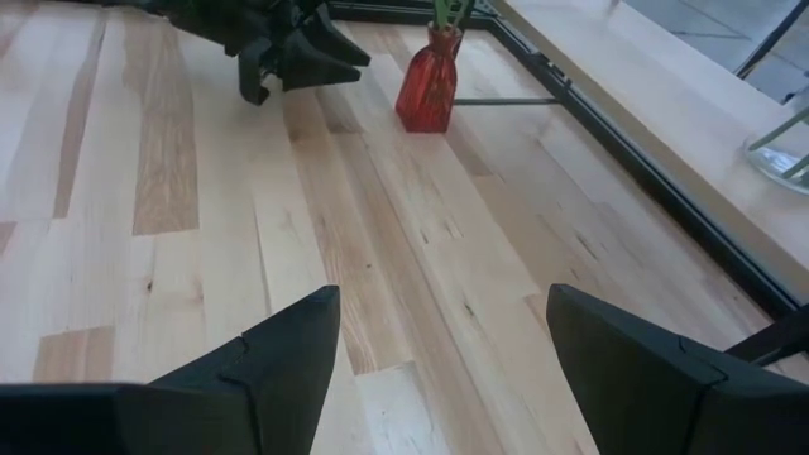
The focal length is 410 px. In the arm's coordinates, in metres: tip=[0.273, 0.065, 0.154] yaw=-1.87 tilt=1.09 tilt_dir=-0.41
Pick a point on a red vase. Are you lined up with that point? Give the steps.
Red vase: pixel (425, 100)
Spot straight below the gripper: below the image
Error right in the image ≈ 0.042 m
Error up in the image ≈ 0.347 m
Image right, in the arm's axes = (cos(yaw), sin(yaw)) = (cos(-1.87), sin(-1.87)) = (-0.295, -0.956)
Image up, in the arm's axes = (-sin(yaw), cos(yaw)) = (0.956, -0.295)
Move = error right * image right + error up * image up = 0.042 * (-0.295, -0.956) + 0.347 * (0.956, -0.295) = (0.319, -0.143) m
New position = tip + move = (0.273, 0.065) + (0.319, -0.143) = (0.592, -0.078) m
Distance to move = sqrt(0.319^2 + (-0.143)^2) = 0.350 m
Lined up (within 0.02 m)? 0.350 >= 0.02, so no
